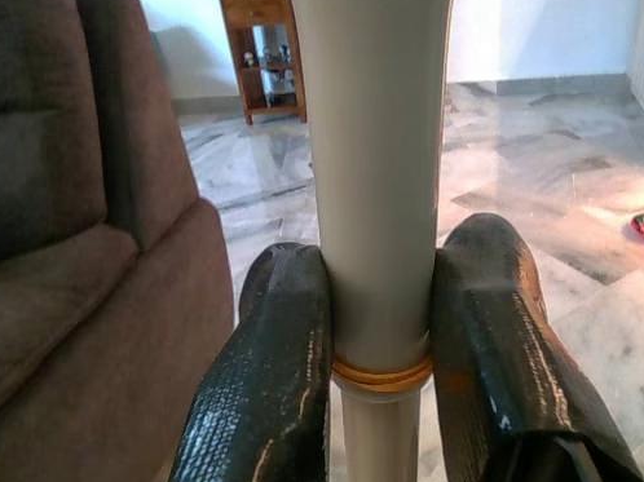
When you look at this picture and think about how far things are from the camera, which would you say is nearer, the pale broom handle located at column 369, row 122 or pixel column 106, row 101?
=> The closer one is the pale broom handle located at column 369, row 122.
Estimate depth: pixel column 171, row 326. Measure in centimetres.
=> Looks like 93 centimetres.
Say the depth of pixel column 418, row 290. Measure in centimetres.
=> The camera is 9 centimetres from pixel column 418, row 290.
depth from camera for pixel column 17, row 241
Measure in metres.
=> It's 0.81 metres away.
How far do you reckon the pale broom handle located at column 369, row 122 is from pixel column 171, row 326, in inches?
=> Roughly 36 inches.
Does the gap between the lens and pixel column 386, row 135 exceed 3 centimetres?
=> Yes
